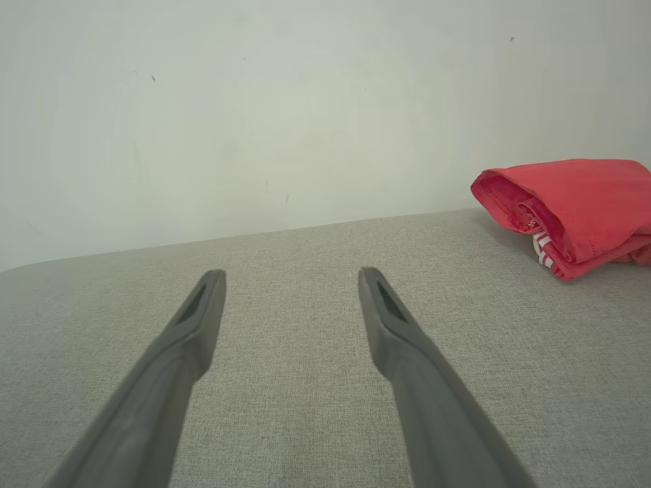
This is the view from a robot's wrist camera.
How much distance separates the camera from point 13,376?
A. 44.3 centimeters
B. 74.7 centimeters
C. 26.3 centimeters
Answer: C
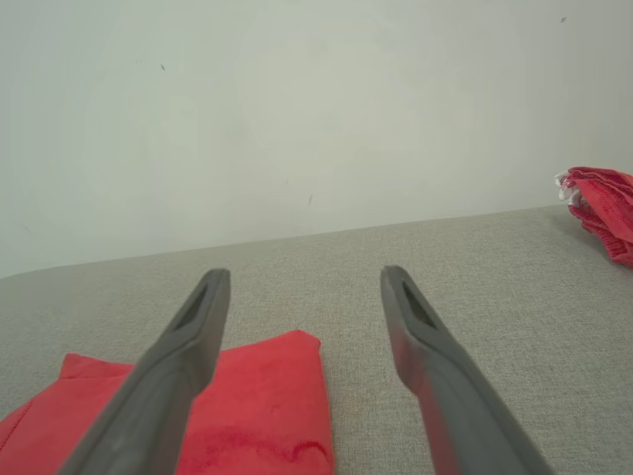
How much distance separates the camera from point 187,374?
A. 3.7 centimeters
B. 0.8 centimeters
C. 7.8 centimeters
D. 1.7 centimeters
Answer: C
